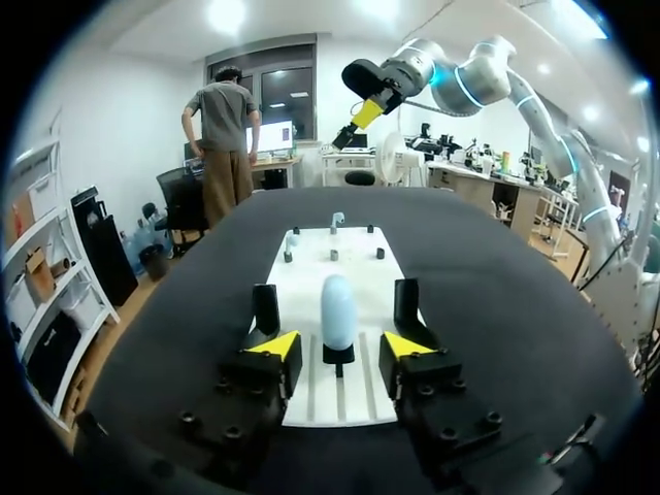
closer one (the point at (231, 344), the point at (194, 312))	point at (231, 344)
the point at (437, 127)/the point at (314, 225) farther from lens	point at (437, 127)
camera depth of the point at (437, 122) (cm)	220
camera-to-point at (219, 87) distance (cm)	92
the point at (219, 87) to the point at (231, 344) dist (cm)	152
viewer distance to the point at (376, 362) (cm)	15
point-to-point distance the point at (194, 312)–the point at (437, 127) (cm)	299
